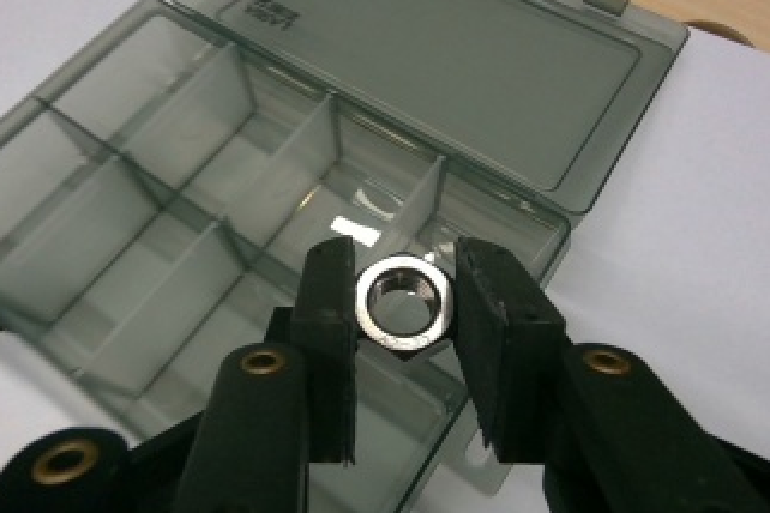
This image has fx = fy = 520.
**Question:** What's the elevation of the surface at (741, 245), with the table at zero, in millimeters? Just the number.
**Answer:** 0

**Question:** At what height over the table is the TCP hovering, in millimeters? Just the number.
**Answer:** 87

